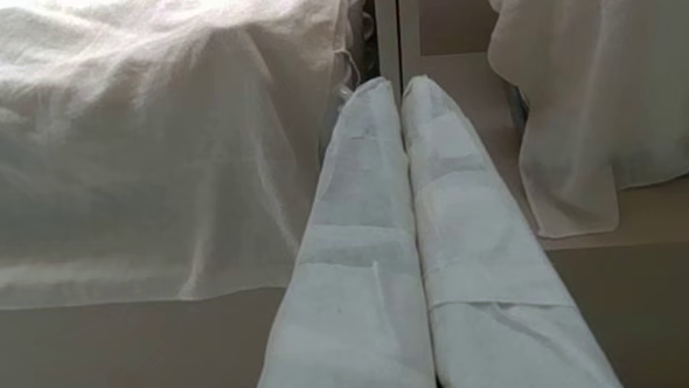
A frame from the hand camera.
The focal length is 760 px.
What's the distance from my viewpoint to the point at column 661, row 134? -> Approx. 80.6cm.
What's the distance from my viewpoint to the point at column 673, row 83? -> Approx. 76.6cm.
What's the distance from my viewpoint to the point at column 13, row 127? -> Approx. 80.4cm.
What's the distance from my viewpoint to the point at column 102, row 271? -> Approx. 84.7cm.
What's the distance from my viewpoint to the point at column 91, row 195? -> Approx. 83.5cm.
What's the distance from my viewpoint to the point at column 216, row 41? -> Approx. 76.0cm.
